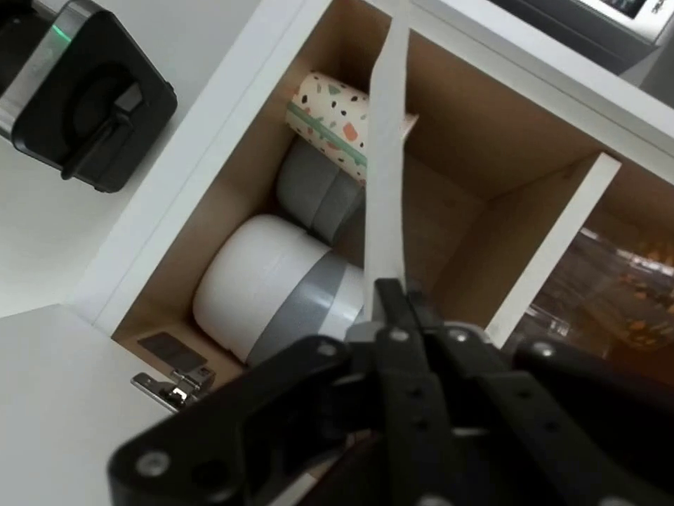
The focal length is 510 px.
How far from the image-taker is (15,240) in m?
0.756

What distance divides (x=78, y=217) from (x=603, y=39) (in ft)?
2.300

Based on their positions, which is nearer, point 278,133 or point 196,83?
point 278,133

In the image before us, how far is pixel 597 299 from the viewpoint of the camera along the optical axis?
0.481 metres

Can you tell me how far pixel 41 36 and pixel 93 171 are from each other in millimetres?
162

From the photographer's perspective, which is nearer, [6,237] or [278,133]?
[278,133]

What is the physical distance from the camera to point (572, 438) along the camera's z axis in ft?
0.282

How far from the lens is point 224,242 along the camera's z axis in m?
0.579

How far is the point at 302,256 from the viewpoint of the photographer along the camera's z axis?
0.592 m

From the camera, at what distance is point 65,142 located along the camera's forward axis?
550 millimetres

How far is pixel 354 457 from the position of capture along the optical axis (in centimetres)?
9.0

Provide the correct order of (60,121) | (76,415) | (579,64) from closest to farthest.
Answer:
(76,415)
(579,64)
(60,121)

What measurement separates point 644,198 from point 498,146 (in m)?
0.146

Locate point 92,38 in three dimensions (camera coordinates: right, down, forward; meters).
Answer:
(-0.248, -0.217, 0.507)

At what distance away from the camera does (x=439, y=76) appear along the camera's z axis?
0.480 m

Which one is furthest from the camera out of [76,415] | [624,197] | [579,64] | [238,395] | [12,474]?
[624,197]

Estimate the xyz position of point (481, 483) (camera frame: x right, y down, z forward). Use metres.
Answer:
(0.023, 0.037, 0.085)

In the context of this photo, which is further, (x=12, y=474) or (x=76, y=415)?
(x=76, y=415)

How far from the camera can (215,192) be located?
447 millimetres

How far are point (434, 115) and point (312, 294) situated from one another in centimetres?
23.6

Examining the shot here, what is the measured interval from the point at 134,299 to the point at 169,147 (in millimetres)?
128

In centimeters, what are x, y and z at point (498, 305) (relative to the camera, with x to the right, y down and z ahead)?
(13.0, 4.3, 42.8)

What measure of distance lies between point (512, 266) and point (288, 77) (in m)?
0.254
